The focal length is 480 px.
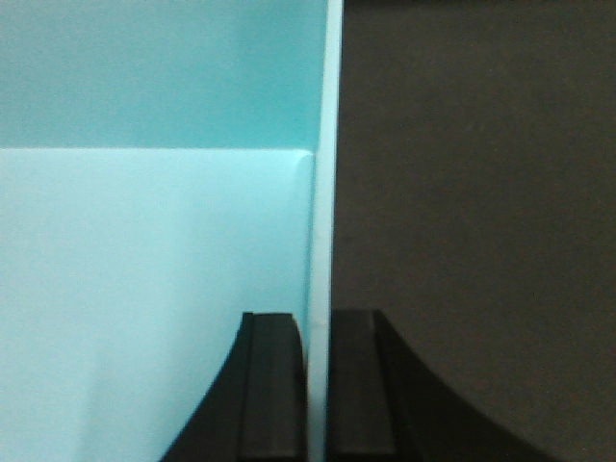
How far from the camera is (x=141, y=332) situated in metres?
0.220

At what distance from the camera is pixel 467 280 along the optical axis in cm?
48.2

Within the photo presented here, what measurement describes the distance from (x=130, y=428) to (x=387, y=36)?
72.7 cm

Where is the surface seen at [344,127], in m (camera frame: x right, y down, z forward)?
(0.047, -0.123, 0.674)

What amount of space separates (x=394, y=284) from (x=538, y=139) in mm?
278

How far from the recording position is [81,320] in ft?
0.709

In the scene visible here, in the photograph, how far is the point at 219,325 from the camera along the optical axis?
0.731 feet

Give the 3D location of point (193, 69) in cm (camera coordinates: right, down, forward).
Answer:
(-5.5, -6.8, 22.5)

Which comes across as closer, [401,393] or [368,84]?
[401,393]

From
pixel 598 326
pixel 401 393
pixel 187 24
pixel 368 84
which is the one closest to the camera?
pixel 401 393

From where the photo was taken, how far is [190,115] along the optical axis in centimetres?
24.6

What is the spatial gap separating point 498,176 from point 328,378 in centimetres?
54.1

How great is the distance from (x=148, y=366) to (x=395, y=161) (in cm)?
46.6

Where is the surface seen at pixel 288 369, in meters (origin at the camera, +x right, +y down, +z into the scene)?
(-0.004, 0.030, 0.092)

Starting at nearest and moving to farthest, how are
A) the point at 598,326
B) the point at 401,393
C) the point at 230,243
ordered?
the point at 401,393
the point at 230,243
the point at 598,326

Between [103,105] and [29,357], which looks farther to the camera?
[103,105]

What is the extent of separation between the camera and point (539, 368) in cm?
43.8

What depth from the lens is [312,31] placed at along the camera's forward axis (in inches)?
7.90

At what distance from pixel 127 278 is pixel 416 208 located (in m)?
0.399

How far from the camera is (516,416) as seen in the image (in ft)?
1.425

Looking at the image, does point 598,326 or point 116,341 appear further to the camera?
point 598,326

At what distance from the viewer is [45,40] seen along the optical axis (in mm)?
211

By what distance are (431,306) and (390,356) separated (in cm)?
40.9
